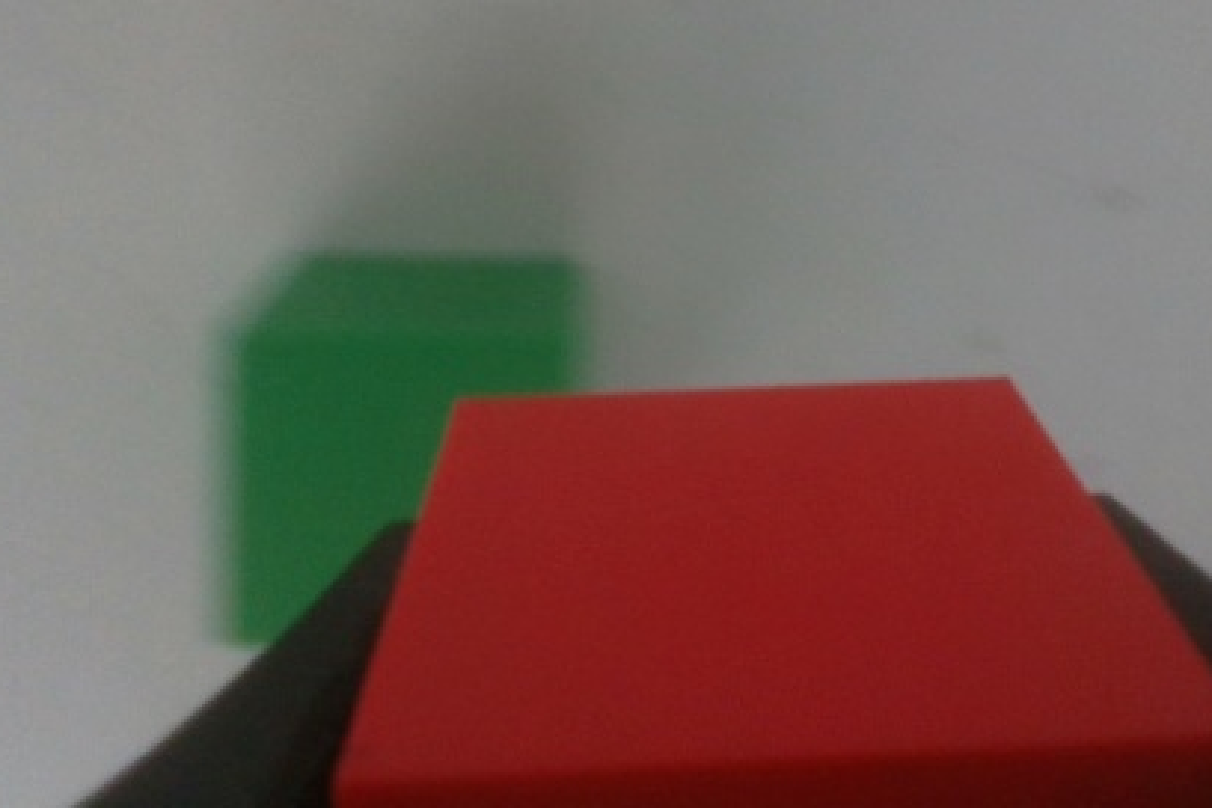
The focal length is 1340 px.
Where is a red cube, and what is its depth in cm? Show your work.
Location: (770, 598)
Edges: (396, 594), (1157, 594)
Size in the image = 1157 - 396 = 761 px
Actual size ≈ 5.3 cm
Distance from the camera = focal length · actual size / size in the image = 1340 · 5.3 / 761 = 9.3 cm
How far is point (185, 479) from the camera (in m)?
0.237
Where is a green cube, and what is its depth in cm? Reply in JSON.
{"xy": [381, 337], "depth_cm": 19.2}
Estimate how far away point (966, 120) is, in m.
0.242
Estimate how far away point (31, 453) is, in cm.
23.3
